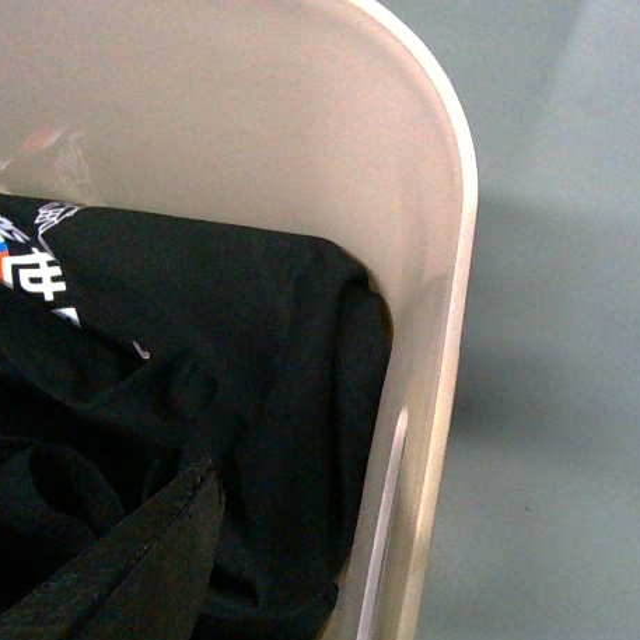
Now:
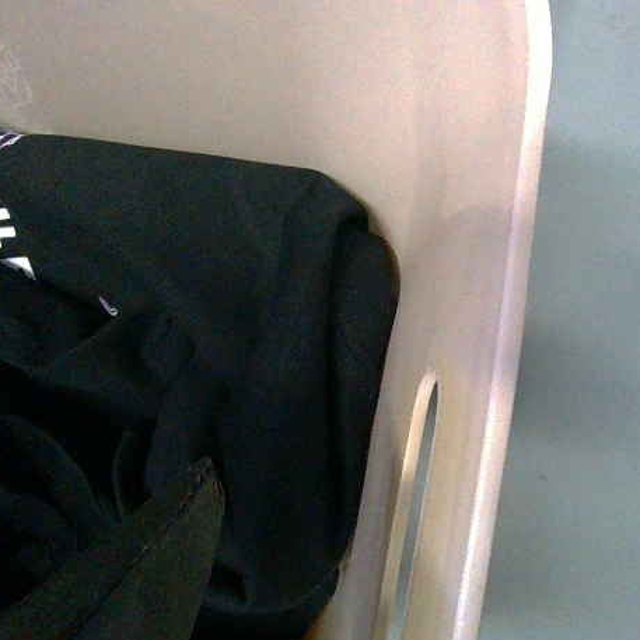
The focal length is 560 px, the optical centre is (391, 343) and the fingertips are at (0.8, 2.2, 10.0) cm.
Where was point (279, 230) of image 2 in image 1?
[292, 288]
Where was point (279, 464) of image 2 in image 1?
[288, 486]
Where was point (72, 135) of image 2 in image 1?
[120, 207]
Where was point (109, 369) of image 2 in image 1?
[143, 405]
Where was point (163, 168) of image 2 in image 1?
[196, 236]
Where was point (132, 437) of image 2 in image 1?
[160, 466]
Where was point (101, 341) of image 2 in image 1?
[136, 381]
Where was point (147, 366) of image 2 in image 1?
[175, 404]
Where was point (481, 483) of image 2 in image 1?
[425, 484]
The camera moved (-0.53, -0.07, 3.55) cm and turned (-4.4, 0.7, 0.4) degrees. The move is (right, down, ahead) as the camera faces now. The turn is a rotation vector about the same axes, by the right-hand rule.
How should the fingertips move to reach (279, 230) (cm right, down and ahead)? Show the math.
In image 1: (292, 288)
Lens distortion: small
Corrected for the turn = (292, 288) rotated by (4.4, -0.7, -0.4) degrees = (283, 245)
Disparity in y = 245 - 230 = 15 px
Pixels from centre = 245 - 343 = -98 px
Depth = (focal length × move down - pixels from centre × move ahead) / disparity = (560 × (-0.07) - (-98) × 3.55) / 15 = (-39.2 - (-347.9)) / 15 = 308.7 / 15 = 20.6 cm
Right of the camera = (x - centre x) × depth / focal length = (279 - 391) × 20.6 / 560 = -4.1 cm
Down from the camera = (y - centre y) × depth / focal length = (230 - 343) × 20.6 / 560 = -4.2 cm
Offset = (right, down, depth) - fingertips = (-4.1, -4.2, 20.6) - (0.8, 2.2, 10.0) = (-4.9, -6.4, 10.6) cm
Is that point where the fingertips would close? no
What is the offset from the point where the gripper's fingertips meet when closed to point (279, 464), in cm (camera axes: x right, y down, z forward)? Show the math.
In image 1: (288, 486)
Lens distortion: small
Corrected for the turn = (288, 486) rotated by (4.4, -0.7, -0.4) degrees = (284, 442)
Disparity in y = 442 - 464 = -22 px
Pixels from centre = 442 - 343 = 99 px
Depth = (focal length × move down - pixels from centre × move ahead) / disparity = (560 × (-0.07) - 99 × 3.55) / (-22) = (-39.2 - 351.45) / (-22) = -390.65 / (-22) = 17.8 cm
Right of the camera = (x - centre x) × depth / focal length = (279 - 391) × 17.8 / 560 = -3.6 cm
Down from the camera = (y - centre y) × depth / focal length = (464 - 343) × 17.8 / 560 = 3.8 cm
Offset = (right, down, depth) - fingertips = (-3.6, 3.8, 17.8) - (0.8, 2.2, 10.0) = (-4.4, 1.6, 7.8) cm
Is that point where the fingertips would close? no
